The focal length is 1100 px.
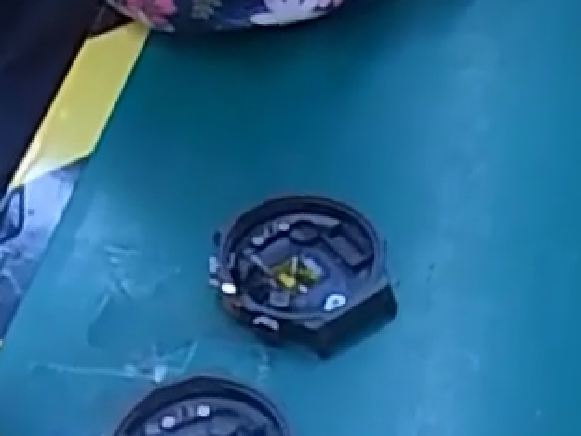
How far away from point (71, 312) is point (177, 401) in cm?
5.4

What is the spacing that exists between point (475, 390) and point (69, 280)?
0.413ft

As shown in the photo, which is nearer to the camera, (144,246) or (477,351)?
(477,351)

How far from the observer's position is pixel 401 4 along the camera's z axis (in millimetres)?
423

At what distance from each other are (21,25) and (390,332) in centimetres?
39.3

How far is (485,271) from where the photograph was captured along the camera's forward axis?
1.070ft

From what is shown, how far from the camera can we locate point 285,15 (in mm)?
408

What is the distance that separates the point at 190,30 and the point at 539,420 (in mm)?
190

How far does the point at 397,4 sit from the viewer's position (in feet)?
1.39

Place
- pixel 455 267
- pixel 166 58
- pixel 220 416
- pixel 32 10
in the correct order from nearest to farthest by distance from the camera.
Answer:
pixel 220 416, pixel 455 267, pixel 166 58, pixel 32 10

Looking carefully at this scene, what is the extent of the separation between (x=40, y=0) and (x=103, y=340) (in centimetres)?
34.3

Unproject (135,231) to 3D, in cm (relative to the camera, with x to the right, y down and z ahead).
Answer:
(-4.7, 0.4, 34.5)

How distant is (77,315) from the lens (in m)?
0.33

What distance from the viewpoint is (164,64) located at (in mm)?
399

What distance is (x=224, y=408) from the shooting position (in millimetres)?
296

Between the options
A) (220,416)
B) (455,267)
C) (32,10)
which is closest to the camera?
(220,416)

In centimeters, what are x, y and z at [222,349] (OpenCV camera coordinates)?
(-1.9, 3.7, 31.7)

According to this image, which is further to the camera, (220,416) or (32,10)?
(32,10)

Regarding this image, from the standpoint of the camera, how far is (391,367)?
30.6 cm

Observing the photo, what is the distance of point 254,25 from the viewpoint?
0.40 metres

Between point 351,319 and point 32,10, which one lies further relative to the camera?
point 32,10

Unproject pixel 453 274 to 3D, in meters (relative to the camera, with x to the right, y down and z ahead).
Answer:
(0.049, 0.017, 0.327)

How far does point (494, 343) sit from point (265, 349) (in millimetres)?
65
